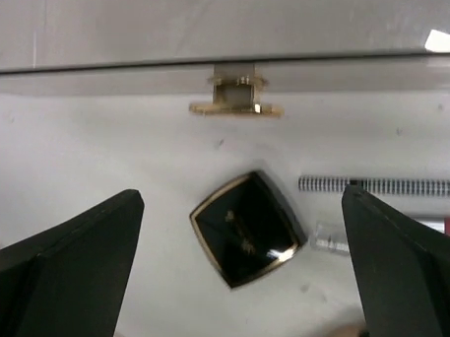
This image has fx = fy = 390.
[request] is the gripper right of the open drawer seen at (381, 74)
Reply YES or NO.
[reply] NO
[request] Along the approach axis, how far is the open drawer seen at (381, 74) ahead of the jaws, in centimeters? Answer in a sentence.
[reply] The fingertips would draw even with the open drawer seen at (381, 74) after a forward move of 12cm.
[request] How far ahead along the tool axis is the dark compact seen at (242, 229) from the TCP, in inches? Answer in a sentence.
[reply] Projected onto the approach axis, the distance from the fingertips to the dark compact seen at (242, 229) comes to 2in.
